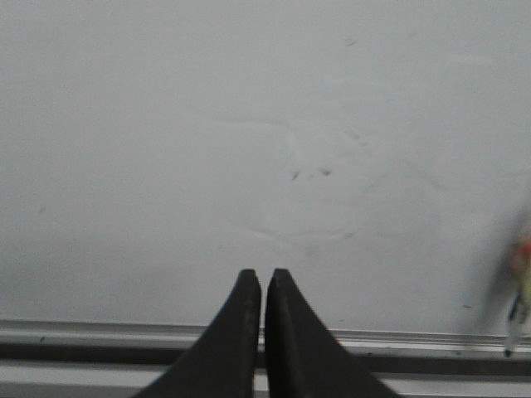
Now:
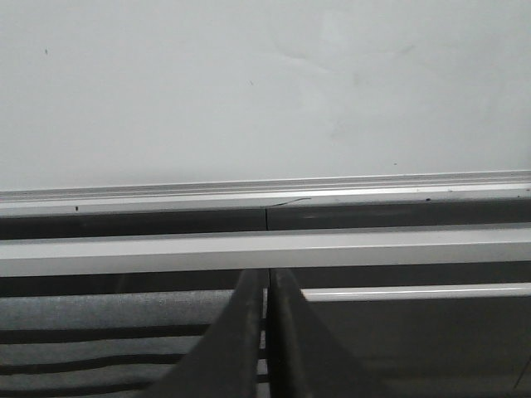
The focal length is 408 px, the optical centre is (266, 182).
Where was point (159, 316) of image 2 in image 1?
out of view
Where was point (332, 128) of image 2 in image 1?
hidden
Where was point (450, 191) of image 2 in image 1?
[388, 347]
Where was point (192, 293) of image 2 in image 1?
out of view
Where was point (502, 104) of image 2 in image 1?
[427, 281]
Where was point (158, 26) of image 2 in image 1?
[148, 203]
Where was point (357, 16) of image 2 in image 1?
[310, 208]
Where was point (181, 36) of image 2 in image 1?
[166, 211]
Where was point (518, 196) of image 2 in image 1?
[446, 355]
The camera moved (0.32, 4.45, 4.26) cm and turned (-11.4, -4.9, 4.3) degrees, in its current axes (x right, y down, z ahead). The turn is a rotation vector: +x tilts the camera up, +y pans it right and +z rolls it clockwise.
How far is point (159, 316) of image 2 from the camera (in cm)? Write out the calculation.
Same point in image 1: out of view, so can't triangulate
Estimated depth ≈ 32.9 cm
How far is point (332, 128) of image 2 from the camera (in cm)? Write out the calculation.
Same point in image 1: hidden, so can't triangulate
Estimated depth ≈ 23.4 cm
